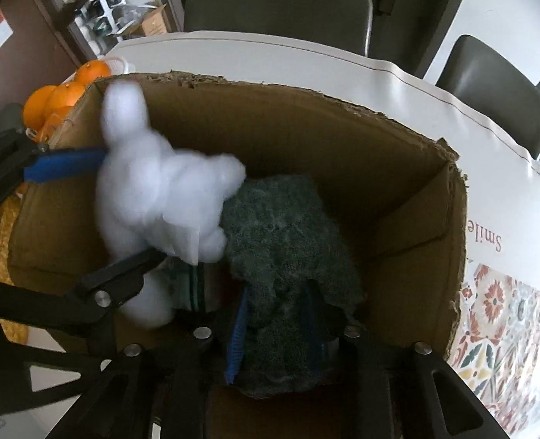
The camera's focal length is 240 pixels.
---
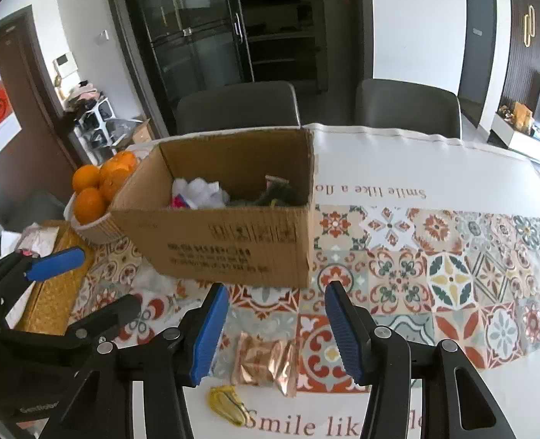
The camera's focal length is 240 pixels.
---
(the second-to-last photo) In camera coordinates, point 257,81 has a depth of 29.9 cm.
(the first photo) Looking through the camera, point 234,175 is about 13.5 cm away.
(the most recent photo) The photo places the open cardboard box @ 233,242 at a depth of 23.4 cm.
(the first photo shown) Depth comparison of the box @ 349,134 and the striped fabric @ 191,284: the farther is the striped fabric.
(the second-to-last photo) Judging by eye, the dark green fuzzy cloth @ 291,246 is 12.5 cm from the camera.
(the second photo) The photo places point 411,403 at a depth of 17.6 cm.
